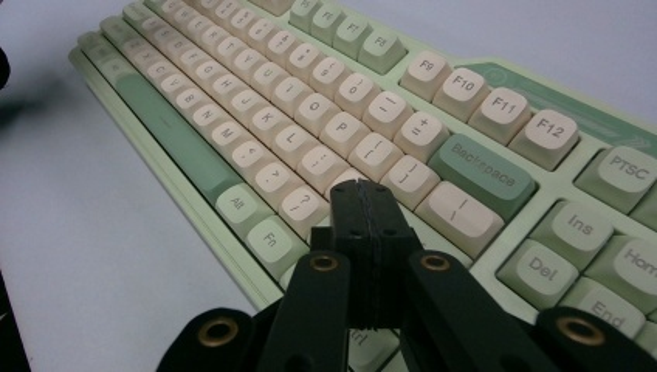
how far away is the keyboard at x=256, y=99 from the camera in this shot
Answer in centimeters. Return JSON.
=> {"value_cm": 17.0}
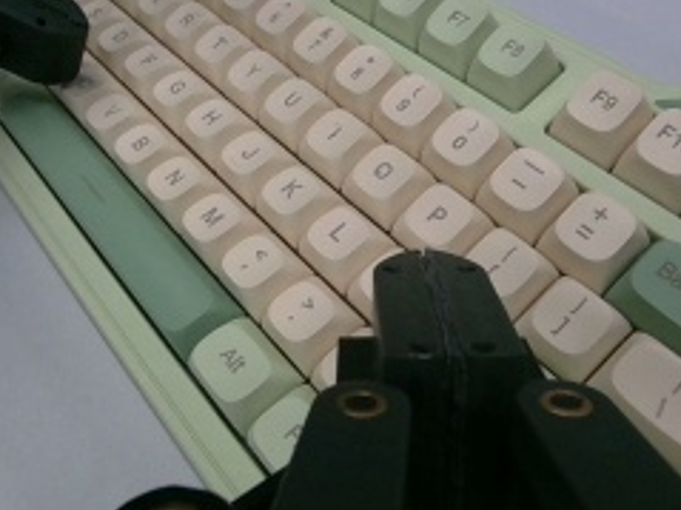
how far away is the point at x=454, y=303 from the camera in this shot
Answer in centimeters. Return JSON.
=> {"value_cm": 8.2}
